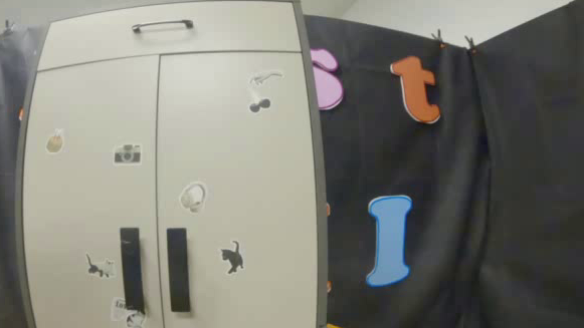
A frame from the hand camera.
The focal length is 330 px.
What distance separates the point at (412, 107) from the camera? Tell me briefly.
The point at (412, 107) lies at roughly 105.0 cm from the camera.
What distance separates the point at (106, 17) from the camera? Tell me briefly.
The point at (106, 17) lies at roughly 52.8 cm from the camera.
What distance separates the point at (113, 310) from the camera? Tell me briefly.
The point at (113, 310) lies at roughly 43.0 cm from the camera.
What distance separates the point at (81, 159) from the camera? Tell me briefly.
The point at (81, 159) lies at roughly 46.8 cm from the camera.
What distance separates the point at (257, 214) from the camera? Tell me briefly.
The point at (257, 214) lies at roughly 51.0 cm from the camera.
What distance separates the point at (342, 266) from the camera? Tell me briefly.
The point at (342, 266) lies at roughly 90.4 cm from the camera.
